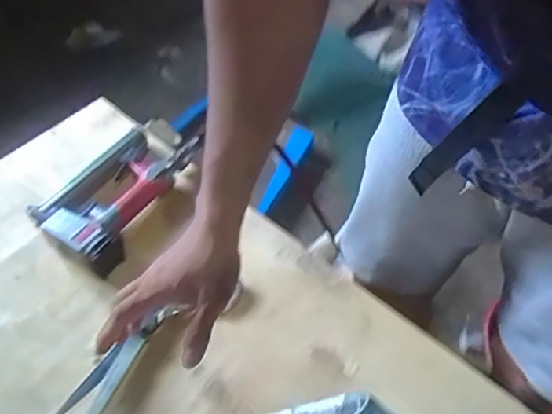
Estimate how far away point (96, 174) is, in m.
0.655
